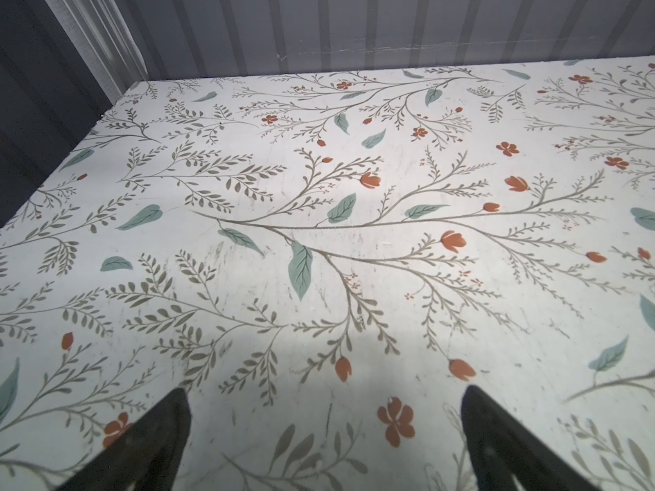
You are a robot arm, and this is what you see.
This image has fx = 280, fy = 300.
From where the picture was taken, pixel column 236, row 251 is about 185 mm away.
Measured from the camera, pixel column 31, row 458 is 124 mm away.
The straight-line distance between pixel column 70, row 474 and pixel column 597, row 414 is 233 mm.
